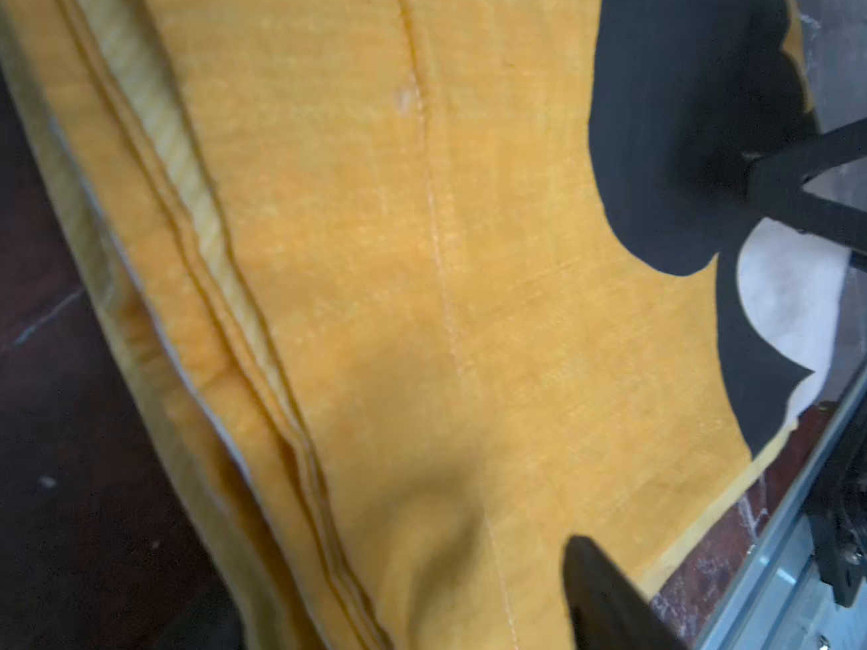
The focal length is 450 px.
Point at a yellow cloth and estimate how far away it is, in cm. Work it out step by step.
Position in the image: (426, 386)
Opposite edges: (116, 359), (595, 185)
Apparent span = √((595 − 116)² + (359 − 185)²) = 510 px
Physical span ≈ 12.6 cm
Depth = focal length × physical span / apparent span = 450 × 12.6 / 510 = 11.1 cm
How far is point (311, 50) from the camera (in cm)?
7.8
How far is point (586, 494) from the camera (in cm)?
13.5
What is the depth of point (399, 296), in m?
0.09
